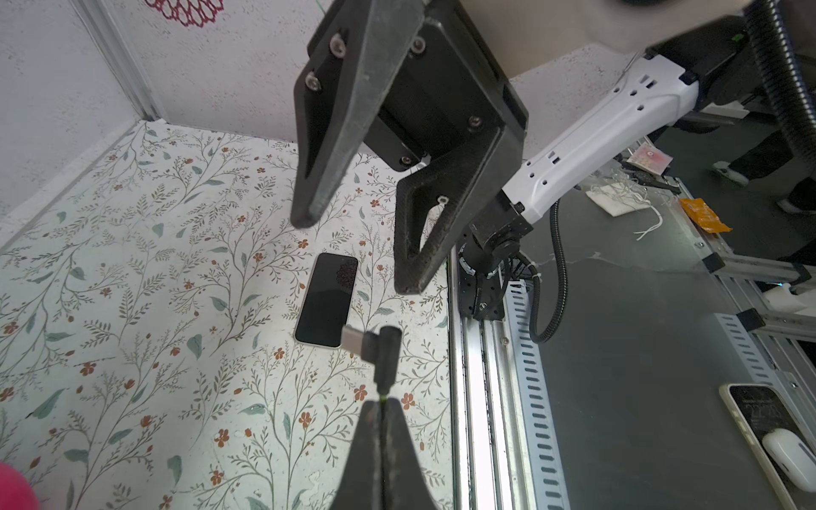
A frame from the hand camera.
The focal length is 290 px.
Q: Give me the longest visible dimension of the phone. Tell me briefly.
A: Looks like 14.4cm.
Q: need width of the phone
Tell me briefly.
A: It's about 6.9cm across.
